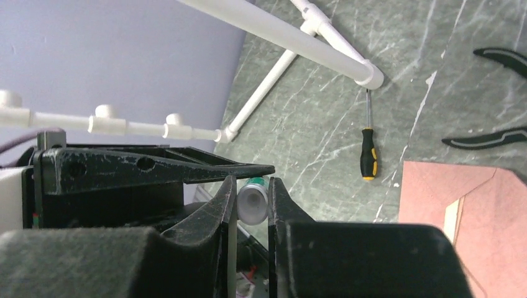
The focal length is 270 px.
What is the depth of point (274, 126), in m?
0.62
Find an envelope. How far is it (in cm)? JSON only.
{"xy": [465, 198], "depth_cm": 34.8}
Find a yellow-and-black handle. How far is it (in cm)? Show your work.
Location: (368, 155)
Edge pixels: (368, 127), (368, 179)
Size in pixels = 179 − 127 = 52 px
True size ≈ 8.5 cm
Distance = focal length × true size ÷ size in pixels = 270 × 8.5 ÷ 52 = 44.1 cm
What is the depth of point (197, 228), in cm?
7.8
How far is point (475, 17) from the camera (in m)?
0.36
